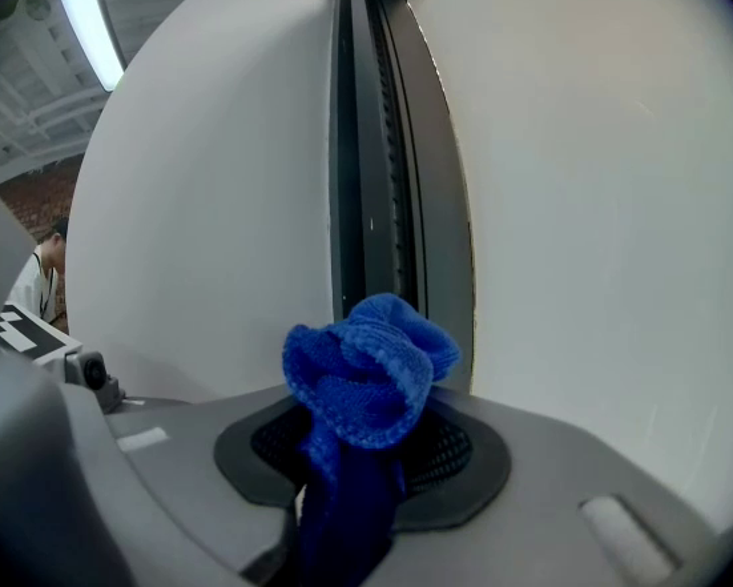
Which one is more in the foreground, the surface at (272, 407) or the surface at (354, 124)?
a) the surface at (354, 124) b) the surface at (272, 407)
b

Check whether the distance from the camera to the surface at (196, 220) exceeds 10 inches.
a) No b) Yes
a

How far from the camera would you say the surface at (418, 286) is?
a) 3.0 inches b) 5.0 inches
b

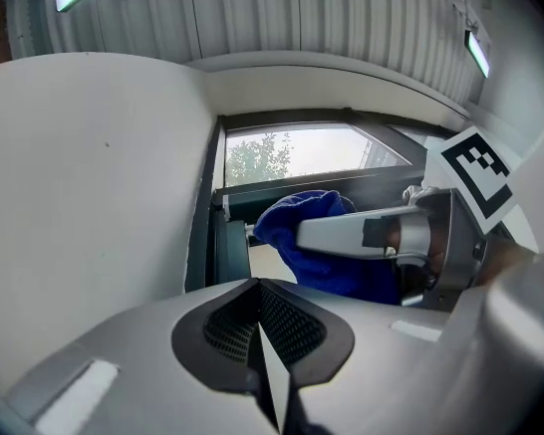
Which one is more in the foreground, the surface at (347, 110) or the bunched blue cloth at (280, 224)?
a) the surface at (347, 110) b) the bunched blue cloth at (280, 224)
b

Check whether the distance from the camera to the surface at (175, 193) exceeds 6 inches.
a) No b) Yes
b

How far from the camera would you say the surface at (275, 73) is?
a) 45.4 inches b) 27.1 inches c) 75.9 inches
b

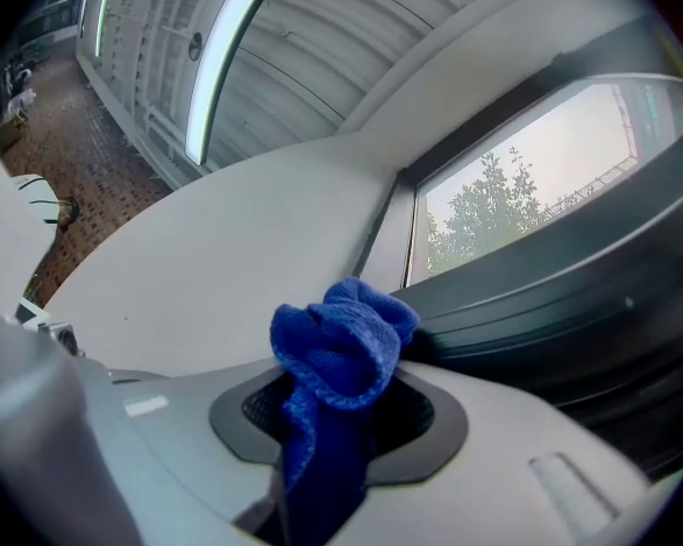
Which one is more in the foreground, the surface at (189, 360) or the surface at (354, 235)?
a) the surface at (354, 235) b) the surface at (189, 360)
b

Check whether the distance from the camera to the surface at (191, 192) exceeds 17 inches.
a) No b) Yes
a

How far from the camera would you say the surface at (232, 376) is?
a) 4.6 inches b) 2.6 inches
b

